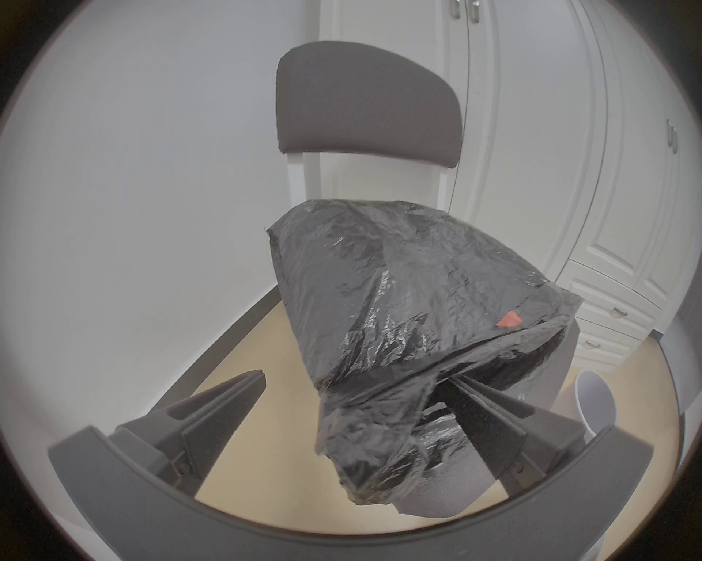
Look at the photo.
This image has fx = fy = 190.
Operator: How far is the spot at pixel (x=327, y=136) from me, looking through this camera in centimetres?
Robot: 23.4
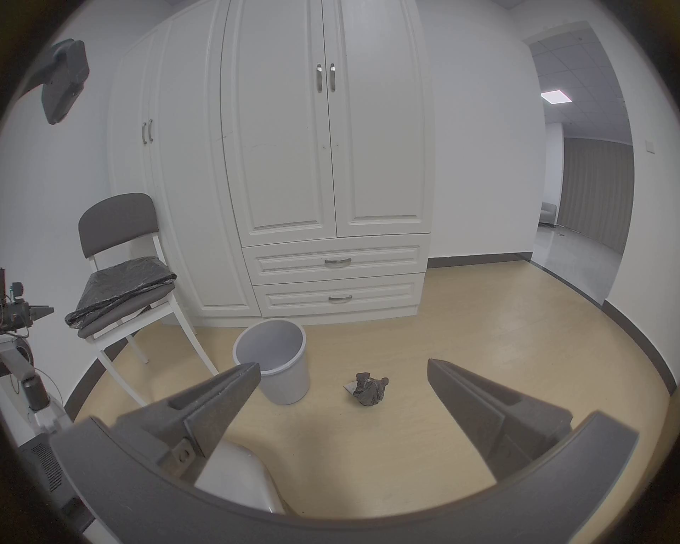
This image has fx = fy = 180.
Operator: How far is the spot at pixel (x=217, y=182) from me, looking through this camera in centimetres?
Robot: 57.7
